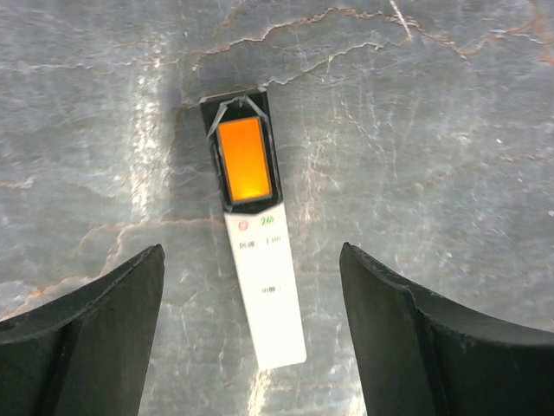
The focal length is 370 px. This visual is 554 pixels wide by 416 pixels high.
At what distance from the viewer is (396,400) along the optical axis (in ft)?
0.305

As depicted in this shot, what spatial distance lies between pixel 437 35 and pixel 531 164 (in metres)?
0.094

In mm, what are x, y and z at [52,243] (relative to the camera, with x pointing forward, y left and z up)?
(194, 121, -19)

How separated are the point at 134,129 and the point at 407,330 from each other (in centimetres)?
14.9

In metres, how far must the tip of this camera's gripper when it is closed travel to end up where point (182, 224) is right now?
0.066

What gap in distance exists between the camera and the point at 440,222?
22.0 cm

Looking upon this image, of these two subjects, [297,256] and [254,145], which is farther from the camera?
[297,256]

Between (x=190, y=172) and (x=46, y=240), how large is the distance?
87 millimetres

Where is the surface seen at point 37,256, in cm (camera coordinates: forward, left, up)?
(19.5, 13.1, -2.7)

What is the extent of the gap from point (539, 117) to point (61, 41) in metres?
0.239

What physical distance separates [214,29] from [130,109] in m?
0.054

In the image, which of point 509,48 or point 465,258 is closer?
point 509,48

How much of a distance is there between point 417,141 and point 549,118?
0.237 ft

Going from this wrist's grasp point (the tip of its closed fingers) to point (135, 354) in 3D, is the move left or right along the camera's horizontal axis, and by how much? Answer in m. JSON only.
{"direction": "left", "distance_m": 0.033}

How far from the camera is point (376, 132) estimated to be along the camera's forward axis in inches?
7.64

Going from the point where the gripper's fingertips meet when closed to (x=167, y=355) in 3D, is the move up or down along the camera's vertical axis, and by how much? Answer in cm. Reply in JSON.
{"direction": "down", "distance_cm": 7.4}

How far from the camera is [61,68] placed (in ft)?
0.532

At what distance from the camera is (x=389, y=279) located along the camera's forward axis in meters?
0.107

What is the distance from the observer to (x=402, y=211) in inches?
8.43

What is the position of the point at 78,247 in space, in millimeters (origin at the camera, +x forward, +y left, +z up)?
(197, 108, -21)

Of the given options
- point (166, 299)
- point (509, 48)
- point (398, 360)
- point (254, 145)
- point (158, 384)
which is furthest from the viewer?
point (158, 384)

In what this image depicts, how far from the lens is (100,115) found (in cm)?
17.2

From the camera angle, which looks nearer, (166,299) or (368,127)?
(368,127)

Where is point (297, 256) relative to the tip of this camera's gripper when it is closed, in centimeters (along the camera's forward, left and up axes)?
(6.8, -2.2, -0.9)

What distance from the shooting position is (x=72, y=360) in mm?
71

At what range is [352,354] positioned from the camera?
25.2 centimetres

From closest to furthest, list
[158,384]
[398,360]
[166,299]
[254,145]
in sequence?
[398,360] < [254,145] < [166,299] < [158,384]
